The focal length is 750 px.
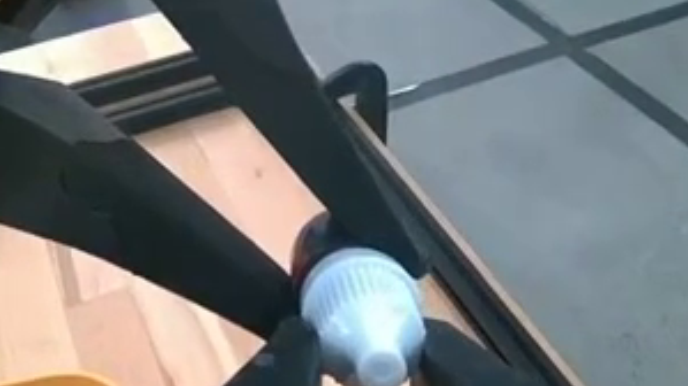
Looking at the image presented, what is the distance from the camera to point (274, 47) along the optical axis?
0.113 m

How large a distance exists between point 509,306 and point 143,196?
15.76 inches

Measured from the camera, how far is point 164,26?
782 millimetres

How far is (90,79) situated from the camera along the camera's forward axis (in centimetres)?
68.5

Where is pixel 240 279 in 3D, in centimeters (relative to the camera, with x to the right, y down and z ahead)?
(-1.7, 1.4, 12.0)

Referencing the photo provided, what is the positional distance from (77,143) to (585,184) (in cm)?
183.7

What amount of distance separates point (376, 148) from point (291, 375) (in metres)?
0.527

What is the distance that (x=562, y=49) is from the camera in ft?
7.589

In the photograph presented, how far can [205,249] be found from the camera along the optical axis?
4.64 inches

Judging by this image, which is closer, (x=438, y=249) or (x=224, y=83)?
(x=224, y=83)

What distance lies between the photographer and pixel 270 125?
115 mm

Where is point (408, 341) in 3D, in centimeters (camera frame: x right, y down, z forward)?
(0.9, 2.0, 10.2)

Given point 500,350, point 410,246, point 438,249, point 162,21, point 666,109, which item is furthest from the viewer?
point 666,109

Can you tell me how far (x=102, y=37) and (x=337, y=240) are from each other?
2.332 ft

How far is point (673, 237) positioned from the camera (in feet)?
5.578

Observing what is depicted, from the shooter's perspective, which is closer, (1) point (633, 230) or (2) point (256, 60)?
(2) point (256, 60)

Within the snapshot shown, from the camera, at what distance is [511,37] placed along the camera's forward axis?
2.373 meters

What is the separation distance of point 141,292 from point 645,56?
6.790ft

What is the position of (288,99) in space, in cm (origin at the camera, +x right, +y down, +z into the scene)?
(-0.9, -1.4, 11.4)

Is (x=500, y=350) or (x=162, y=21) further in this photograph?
(x=162, y=21)

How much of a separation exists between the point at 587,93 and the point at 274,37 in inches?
84.43

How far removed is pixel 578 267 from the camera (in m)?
1.641

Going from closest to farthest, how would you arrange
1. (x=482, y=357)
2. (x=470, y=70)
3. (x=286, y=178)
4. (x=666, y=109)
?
(x=482, y=357), (x=286, y=178), (x=666, y=109), (x=470, y=70)
